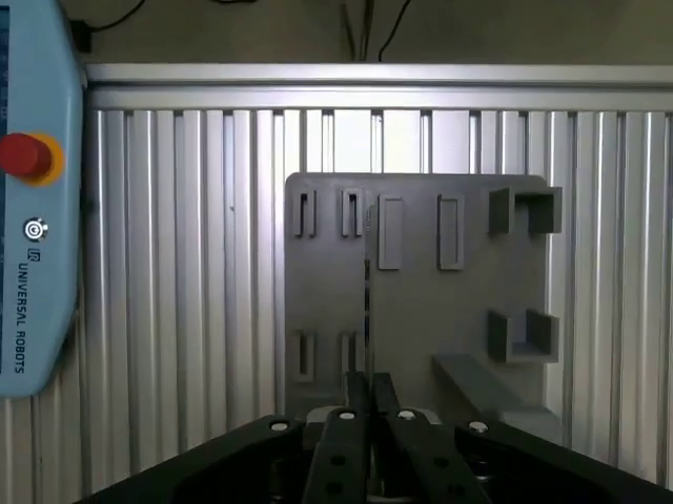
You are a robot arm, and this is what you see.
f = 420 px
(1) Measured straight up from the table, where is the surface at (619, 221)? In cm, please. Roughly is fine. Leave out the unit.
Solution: 0
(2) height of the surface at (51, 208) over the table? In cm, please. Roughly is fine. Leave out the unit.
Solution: 4
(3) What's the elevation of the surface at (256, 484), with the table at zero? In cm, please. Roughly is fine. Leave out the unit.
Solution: 24
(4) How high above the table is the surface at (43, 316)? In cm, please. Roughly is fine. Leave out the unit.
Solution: 4
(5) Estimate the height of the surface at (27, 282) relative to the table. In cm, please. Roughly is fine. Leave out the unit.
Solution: 4
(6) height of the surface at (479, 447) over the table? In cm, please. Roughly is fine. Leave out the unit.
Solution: 24
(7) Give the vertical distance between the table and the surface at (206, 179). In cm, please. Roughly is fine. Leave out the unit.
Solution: 0
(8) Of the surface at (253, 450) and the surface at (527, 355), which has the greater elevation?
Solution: surface at (253, 450)
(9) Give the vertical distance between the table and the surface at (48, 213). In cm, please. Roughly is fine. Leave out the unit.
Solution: 4
